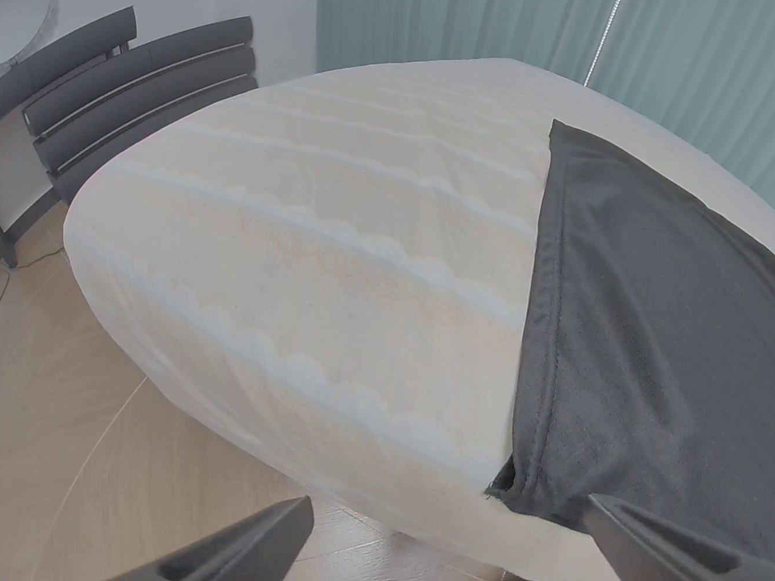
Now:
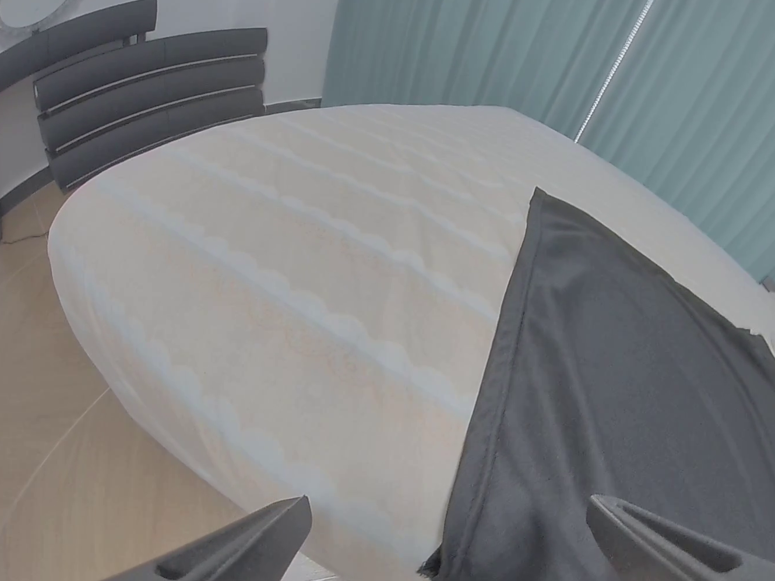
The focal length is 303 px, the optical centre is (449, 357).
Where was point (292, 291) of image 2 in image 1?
[320, 220]
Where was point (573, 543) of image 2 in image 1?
[648, 452]
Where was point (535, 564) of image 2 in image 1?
[613, 475]
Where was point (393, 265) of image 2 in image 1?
[421, 191]
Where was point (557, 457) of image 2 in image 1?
[620, 362]
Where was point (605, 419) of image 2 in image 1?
[661, 328]
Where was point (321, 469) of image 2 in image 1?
[370, 387]
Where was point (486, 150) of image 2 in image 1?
[495, 94]
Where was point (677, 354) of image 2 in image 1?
[720, 273]
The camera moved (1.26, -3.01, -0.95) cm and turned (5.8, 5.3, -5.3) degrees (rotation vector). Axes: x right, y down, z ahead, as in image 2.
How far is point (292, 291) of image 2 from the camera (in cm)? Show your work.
Same point in image 1: (320, 220)
Lens distortion: too large to triangulate
Depth ≈ 16.6 cm
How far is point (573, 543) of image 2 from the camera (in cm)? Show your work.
Same point in image 1: (648, 452)
Lens distortion: too large to triangulate
Depth ≈ 13.0 cm
